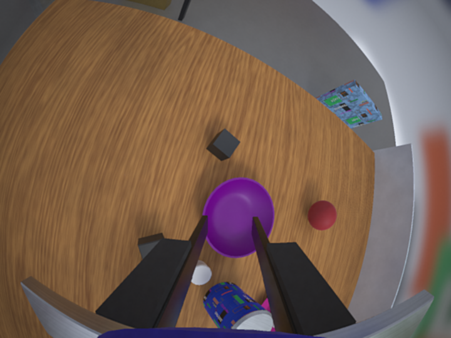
Tell me the sideways offset of the can located at (235,308) relative to the end effector. Report lengths in cm. Reply in plain English. Lining my fingers up with the can located at (235,308) takes a sideways move of 0.9 cm to the right.
State the lateral offset of the cylinder located at (201,273) with respect to the gripper tips. Report lengths in cm. Reply in plain English. The off-center distance of the cylinder located at (201,273) from the gripper centerline is 4.4 cm to the left.
up or down, end-effector frame, gripper line to the can located at (235,308), how far
Report lengths in cm. Reply in plain English. Aligning the fingers with the can located at (235,308), as seen in the wrist camera, takes a vertical move of 15.1 cm down.
How far do the arm's fingertips sit from the bowl located at (237,216)? Report lengths in cm. Reply in plain English. Distance from the claw tips to the bowl located at (237,216) is estimated at 17.5 cm.
